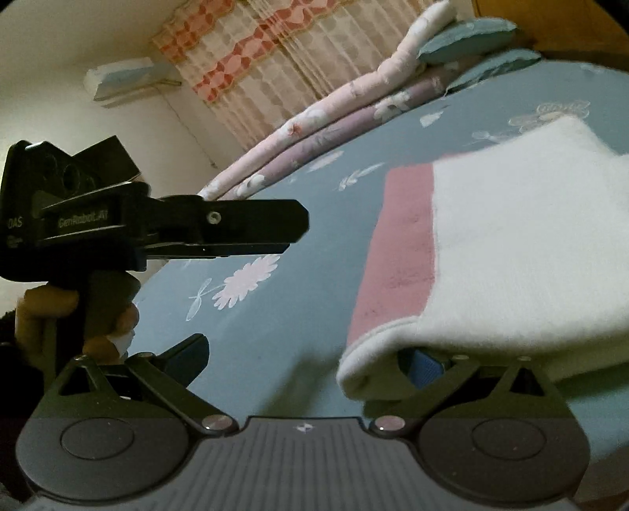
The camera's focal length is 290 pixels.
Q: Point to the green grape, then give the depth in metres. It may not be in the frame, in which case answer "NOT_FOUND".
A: NOT_FOUND
Q: What's the depth to the sheet at <275, 334>? (Unit: metres) No need to be exact. Digits only. It may not be in the frame, in which case answer "NOT_FOUND".
A: 0.3
Q: Checking: how far is the point at <392, 68> from my camera right now? (Unit: metres) No need to be exact. Digits only.
A: 0.9
Q: The point at <370, 138> and the curtain at <267, 67>: which is further from the camera? It may not be in the frame, in which case answer "NOT_FOUND".
A: curtain at <267, 67>
Q: What's the z-distance of the point at <277, 133> from the camera? (Unit: metres) No need to be exact. Digits only.
A: 1.2
